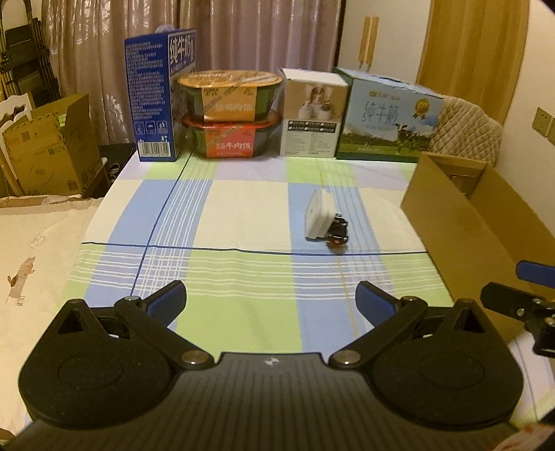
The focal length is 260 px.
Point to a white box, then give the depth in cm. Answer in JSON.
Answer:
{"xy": [313, 111], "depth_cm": 50.7}

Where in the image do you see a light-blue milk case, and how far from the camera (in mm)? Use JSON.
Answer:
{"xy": [389, 114], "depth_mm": 518}

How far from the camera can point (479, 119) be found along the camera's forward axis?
620 mm

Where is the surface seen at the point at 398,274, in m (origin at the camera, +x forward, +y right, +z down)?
(0.359, 0.194, 0.084)

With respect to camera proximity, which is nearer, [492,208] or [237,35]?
[492,208]

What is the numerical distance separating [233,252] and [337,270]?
0.496 feet

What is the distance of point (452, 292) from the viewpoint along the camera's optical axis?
1.060ft

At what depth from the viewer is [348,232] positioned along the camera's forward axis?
1.369 ft

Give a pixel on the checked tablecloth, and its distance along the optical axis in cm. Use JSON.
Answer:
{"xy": [215, 214], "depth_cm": 42.3}

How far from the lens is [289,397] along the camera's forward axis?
47 millimetres

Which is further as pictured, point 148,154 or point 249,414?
point 148,154

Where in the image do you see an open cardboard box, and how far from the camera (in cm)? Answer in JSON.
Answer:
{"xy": [464, 222], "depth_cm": 29.8}

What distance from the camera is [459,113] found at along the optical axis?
618 mm

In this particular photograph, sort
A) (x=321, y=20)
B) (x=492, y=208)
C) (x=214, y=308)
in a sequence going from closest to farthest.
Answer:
(x=214, y=308), (x=492, y=208), (x=321, y=20)

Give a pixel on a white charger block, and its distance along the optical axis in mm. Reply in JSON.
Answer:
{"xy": [319, 214], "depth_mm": 359}

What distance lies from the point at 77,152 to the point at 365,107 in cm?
108.5

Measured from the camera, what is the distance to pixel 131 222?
1.291 feet

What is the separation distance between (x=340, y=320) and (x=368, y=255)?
12.7 cm

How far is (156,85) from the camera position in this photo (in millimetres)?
411

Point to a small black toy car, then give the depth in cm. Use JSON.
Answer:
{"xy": [338, 231], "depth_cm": 38.5}

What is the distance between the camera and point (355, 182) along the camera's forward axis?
526 mm

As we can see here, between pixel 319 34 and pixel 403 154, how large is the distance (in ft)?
3.44

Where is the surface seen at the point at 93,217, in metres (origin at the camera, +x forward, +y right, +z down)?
(0.391, -0.321, -0.005)
